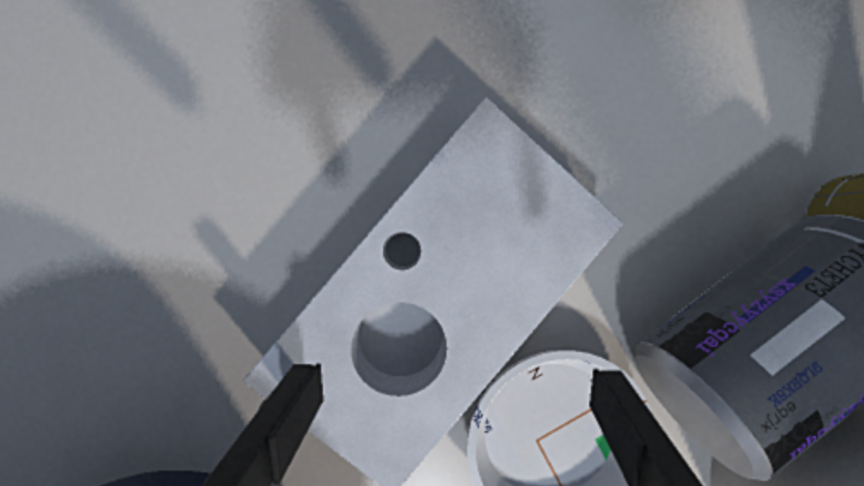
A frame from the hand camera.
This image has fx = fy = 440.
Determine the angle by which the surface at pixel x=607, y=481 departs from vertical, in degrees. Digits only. 29
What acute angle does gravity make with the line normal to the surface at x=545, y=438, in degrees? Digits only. 0
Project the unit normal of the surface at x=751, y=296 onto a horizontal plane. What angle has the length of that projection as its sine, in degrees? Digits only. 70
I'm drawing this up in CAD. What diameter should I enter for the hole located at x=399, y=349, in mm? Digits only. 42
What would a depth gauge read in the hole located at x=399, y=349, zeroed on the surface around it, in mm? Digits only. 28
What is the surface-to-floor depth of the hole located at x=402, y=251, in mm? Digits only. 26
